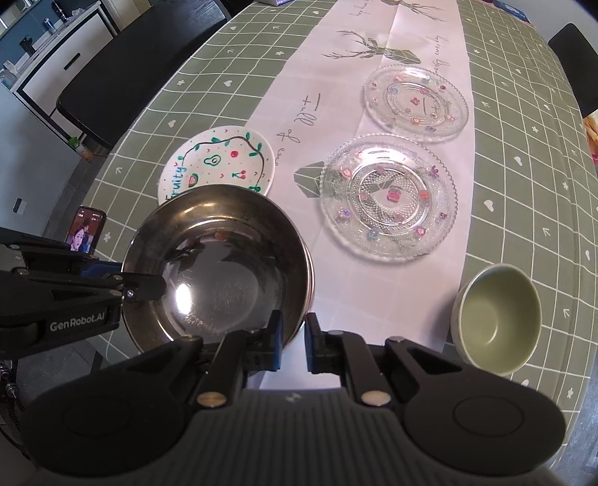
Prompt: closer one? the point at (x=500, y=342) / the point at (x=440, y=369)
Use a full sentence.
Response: Of the point at (x=500, y=342) and the point at (x=440, y=369), the shallower in depth is the point at (x=440, y=369).

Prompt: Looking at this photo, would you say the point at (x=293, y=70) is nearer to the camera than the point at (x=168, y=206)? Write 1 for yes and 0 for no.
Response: 0

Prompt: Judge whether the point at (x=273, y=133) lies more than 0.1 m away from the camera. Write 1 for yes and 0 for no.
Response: 1

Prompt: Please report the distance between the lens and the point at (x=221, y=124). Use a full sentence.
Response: The point at (x=221, y=124) appears at a camera distance of 0.348 m.

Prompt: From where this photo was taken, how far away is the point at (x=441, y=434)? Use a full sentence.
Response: In camera coordinates, the point at (x=441, y=434) has a depth of 0.041 m.

